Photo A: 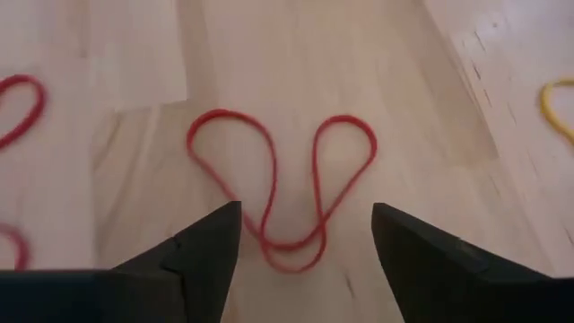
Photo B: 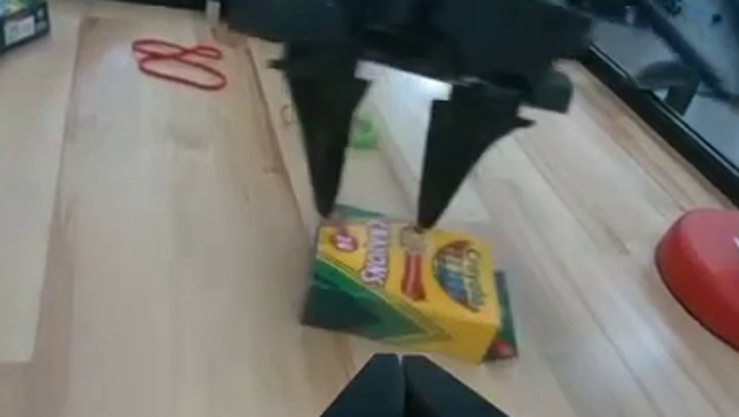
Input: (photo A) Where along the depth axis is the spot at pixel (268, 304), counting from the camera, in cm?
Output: 11.3 centimeters
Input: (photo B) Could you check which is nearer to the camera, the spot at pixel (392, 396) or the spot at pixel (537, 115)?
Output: the spot at pixel (392, 396)
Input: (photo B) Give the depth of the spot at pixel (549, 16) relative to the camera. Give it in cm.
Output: 27.3 centimeters
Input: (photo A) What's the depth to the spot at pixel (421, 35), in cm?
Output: 15.8 centimeters
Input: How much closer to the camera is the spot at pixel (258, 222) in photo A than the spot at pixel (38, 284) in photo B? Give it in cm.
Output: 17.2 centimeters
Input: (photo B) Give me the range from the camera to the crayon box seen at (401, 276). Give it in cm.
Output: 31.7 centimeters
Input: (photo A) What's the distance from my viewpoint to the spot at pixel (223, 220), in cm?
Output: 8.4 centimeters
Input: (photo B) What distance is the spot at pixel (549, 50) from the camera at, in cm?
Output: 28.3 centimeters
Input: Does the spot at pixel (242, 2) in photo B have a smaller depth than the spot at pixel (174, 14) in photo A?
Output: no
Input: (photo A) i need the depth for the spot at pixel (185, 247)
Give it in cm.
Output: 6.8 centimeters
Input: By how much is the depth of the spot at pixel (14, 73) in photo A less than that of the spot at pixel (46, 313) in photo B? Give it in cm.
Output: 14.1 centimeters
